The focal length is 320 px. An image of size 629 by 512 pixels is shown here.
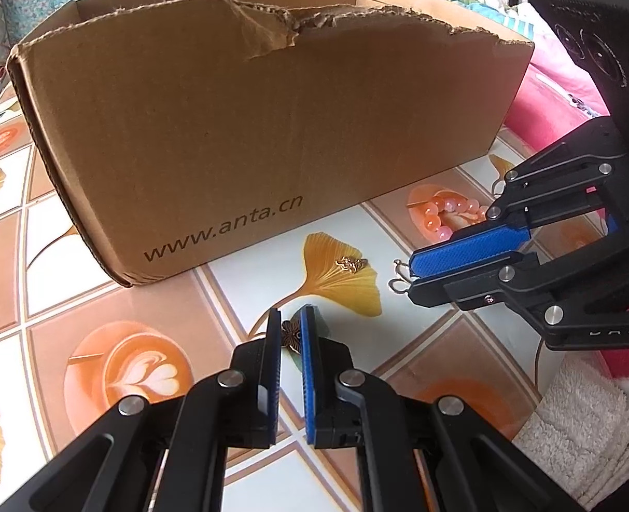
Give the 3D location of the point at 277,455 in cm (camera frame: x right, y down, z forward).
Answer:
(-1.2, 7.3, 10.0)

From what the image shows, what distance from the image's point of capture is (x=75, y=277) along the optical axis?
12.8 centimetres

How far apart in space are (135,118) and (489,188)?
0.238 meters

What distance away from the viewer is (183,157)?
0.094 metres

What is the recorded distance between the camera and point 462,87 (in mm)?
148

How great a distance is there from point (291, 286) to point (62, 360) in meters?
0.113

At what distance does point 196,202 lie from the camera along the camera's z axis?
4.45 inches

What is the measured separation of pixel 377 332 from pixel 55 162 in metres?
0.139

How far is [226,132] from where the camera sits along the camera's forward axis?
9.6 cm

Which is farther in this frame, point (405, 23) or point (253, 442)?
point (405, 23)

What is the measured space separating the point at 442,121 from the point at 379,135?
0.054 meters

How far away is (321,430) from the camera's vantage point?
0.227 feet

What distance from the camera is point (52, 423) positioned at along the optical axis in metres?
0.084

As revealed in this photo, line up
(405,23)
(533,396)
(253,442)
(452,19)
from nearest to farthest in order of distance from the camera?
1. (253,442)
2. (405,23)
3. (533,396)
4. (452,19)

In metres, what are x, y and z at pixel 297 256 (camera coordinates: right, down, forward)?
(-0.008, 0.000, 0.156)

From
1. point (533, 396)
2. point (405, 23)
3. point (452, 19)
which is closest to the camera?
point (405, 23)

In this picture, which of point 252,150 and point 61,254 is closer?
point 252,150

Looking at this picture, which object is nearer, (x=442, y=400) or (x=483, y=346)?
(x=442, y=400)

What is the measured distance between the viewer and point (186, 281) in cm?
13.8

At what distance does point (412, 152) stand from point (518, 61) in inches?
4.66

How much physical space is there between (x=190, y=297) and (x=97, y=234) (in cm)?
5.1

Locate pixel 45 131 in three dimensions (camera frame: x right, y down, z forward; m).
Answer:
(-0.073, -0.033, 0.058)

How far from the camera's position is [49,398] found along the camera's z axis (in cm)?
9.0
